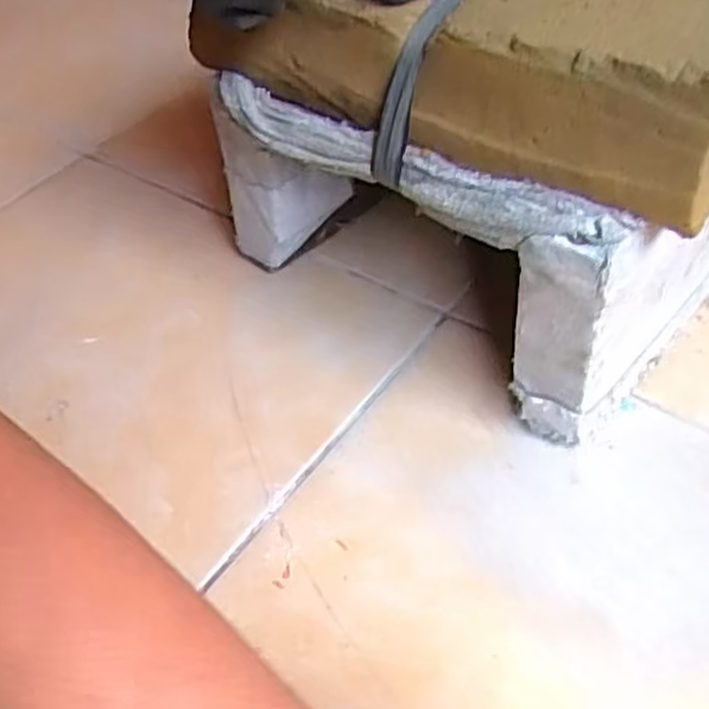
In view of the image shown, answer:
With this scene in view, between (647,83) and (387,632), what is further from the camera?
(387,632)

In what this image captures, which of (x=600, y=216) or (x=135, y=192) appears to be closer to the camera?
(x=600, y=216)

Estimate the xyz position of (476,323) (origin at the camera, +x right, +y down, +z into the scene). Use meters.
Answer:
(0.091, -0.023, 0.576)

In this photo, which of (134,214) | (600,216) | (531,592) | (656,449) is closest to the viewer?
(600,216)

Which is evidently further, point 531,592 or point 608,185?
point 531,592

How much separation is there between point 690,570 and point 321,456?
22.6cm

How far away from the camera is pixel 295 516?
46.5 cm

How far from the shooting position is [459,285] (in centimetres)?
59.1

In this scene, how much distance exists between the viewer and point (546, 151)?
39.4cm

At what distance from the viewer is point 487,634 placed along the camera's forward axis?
0.407 m

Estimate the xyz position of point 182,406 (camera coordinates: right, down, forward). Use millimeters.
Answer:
(-116, 35, 535)

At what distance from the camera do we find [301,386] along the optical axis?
0.545 metres

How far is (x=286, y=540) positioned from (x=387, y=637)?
8.3cm

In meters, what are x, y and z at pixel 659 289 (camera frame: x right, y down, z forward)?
(0.183, -0.039, 0.462)

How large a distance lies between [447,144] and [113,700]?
346 millimetres

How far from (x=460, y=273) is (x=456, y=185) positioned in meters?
0.175

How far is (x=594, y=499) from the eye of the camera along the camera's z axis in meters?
0.463

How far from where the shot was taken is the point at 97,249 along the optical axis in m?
0.695

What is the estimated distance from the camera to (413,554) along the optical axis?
1.457 ft

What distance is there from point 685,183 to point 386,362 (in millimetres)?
257

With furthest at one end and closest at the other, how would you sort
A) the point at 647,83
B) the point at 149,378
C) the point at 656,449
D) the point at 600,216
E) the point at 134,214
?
the point at 134,214 → the point at 149,378 → the point at 656,449 → the point at 600,216 → the point at 647,83

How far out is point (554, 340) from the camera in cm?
43.3

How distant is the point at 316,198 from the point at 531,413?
235mm
